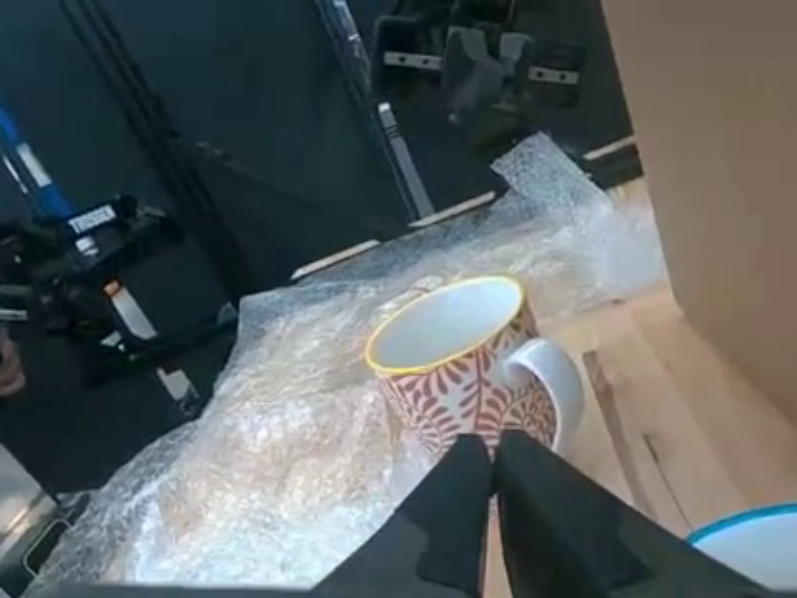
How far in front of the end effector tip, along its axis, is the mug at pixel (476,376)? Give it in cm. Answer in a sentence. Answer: The approach-axis offset between the TCP and the mug at pixel (476,376) is 15.1 centimeters.
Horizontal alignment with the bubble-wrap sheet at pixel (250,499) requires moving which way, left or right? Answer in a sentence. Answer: To bring the tool in line with the bubble-wrap sheet at pixel (250,499), nudge it left.
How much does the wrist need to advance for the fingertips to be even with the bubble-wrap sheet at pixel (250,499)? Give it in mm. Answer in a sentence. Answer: Measured along the approach axis, the fingertips are short of the bubble-wrap sheet at pixel (250,499) by 276 millimeters.
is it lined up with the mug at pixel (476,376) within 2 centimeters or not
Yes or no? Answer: No
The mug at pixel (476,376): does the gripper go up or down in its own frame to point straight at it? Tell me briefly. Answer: You'd move down.
